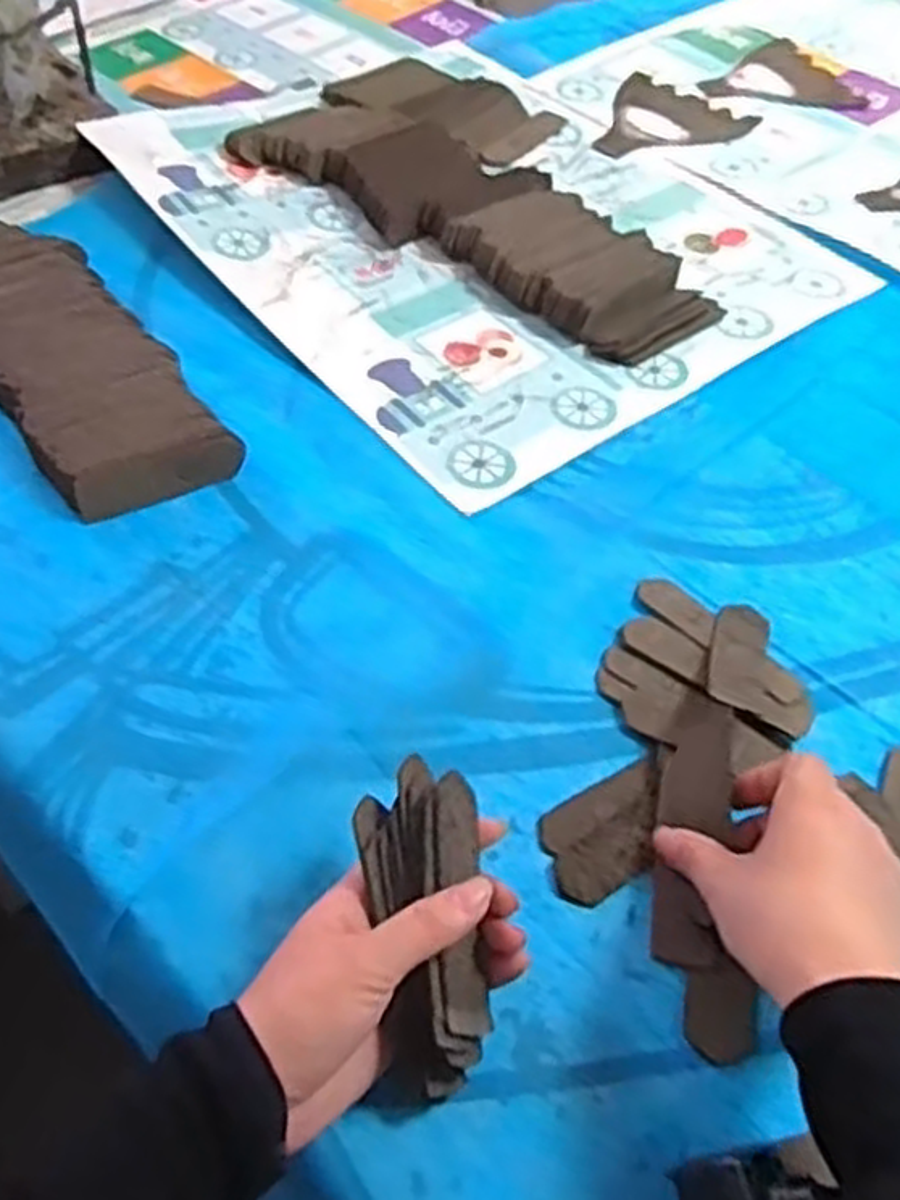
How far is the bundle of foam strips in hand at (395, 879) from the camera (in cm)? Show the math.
Edge pixels: (406, 757), (452, 1095)
Physical span: about 13.0 cm
Span in pixels = sqrt((452 - 406)^2 + (1095 - 757)^2) = 341 px
Focal length: about 1080 px
Depth = focal length * physical span / span in pixels = 1080 * 13.0 / 341 = 41.2 cm
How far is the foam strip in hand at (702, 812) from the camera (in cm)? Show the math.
Edge pixels: (701, 699), (689, 970)
Physical span: about 11.8 cm
Span in pixels = sqrt((701 - 689)^2 + (970 - 699)^2) = 271 px
Depth = focal length * physical span / span in pixels = 1080 * 11.8 / 271 = 47.0 cm
